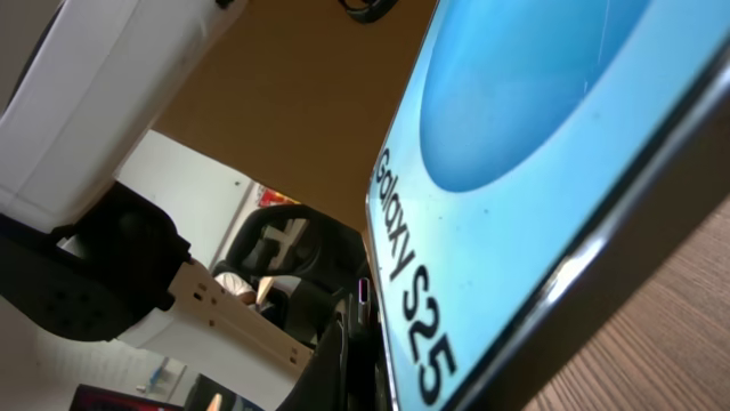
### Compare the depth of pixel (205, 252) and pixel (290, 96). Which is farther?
pixel (205, 252)

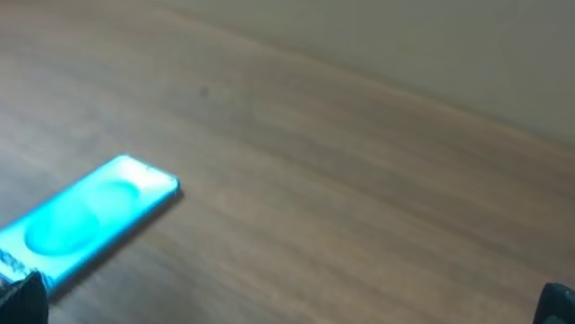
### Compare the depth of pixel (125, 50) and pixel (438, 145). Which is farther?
pixel (125, 50)

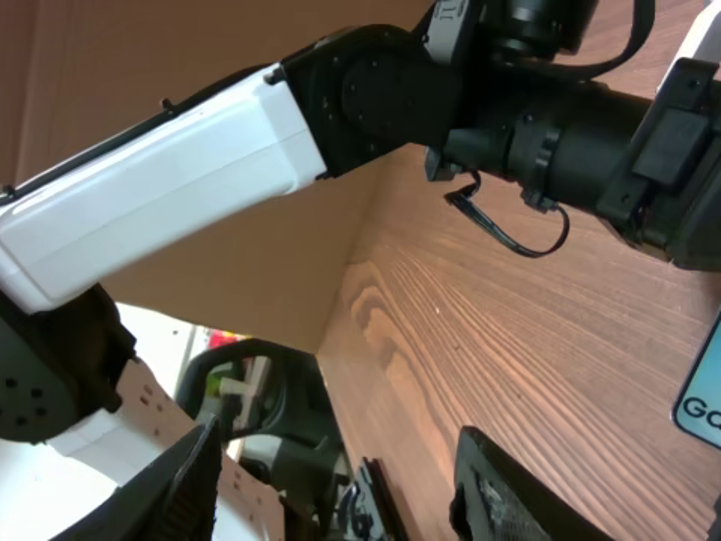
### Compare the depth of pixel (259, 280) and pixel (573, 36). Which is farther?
pixel (259, 280)

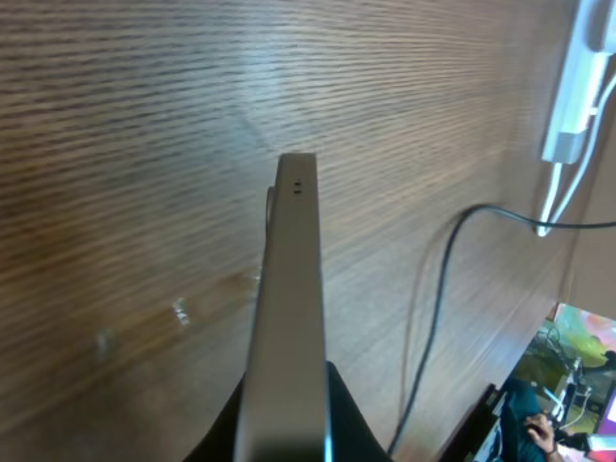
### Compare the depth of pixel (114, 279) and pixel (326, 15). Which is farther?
pixel (326, 15)

